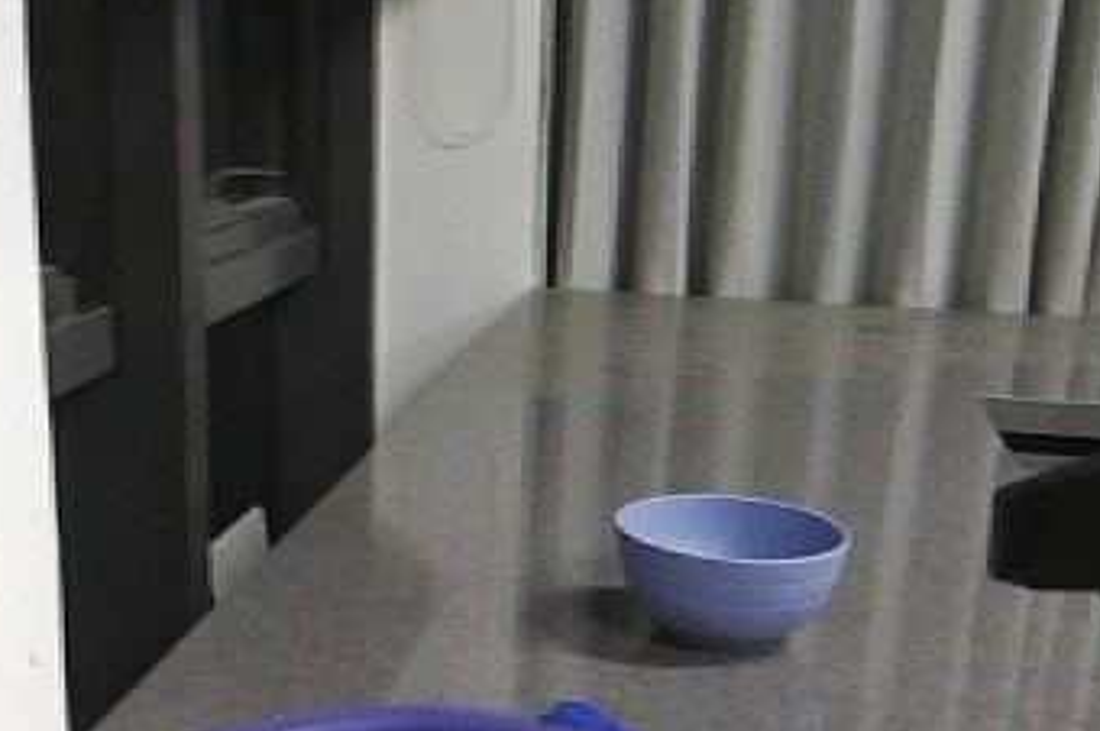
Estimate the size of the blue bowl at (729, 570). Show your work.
Physical size ≈ 12.8 cm
Opposite edges: (626, 572), (839, 572)
Apparent size = 839 − 626 = 213 px
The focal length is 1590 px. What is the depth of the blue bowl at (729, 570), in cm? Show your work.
Distance from the camera = focal length × physical size ÷ apparent size = 1590 × 12.8 ÷ 213 = 95.5 cm
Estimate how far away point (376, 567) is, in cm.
114.7
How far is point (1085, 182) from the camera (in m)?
2.301
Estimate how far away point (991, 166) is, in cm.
236.0
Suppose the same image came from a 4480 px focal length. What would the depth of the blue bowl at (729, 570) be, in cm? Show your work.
Distance from the camera = focal length × physical size ÷ apparent size = 4480 × 12.8 ÷ 213 = 269.2 cm
